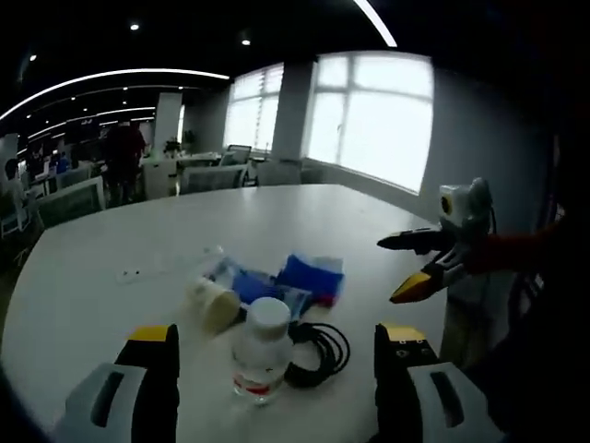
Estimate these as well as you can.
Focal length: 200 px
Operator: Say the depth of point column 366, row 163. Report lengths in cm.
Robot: 214 cm.
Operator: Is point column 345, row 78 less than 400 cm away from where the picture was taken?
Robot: Yes.
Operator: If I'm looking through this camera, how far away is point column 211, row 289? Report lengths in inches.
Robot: 12 in.
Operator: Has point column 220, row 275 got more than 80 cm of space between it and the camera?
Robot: No.
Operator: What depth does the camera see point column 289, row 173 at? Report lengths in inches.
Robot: 63 in.
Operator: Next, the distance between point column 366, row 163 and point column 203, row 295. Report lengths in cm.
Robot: 234 cm.
